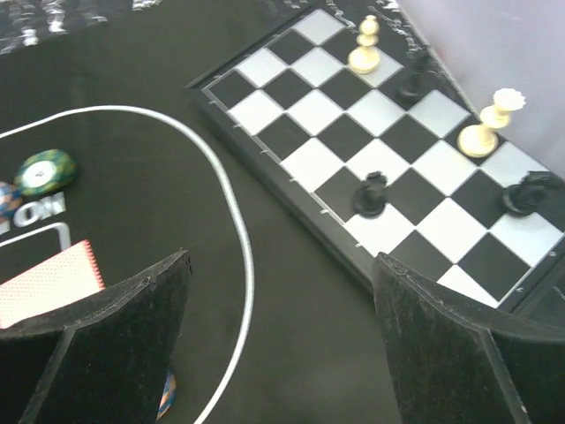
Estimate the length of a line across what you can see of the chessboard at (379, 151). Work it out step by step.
Actual size ≈ 30.3 cm
Edge pixels: (265, 35), (522, 296)
Size in pixels = sqrt((522 - 265)^2 + (296 - 35)^2) = 366 px
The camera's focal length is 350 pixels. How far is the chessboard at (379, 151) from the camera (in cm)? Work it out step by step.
Distance = focal length * actual size / size in pixels = 350 * 30.3 / 366 = 29.0 cm
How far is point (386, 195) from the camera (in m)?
0.256
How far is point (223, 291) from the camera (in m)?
0.278
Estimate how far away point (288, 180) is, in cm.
26.9
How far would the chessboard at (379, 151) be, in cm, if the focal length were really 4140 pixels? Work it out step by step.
Distance = focal length * actual size / size in pixels = 4140 * 30.3 / 366 = 342.7 cm
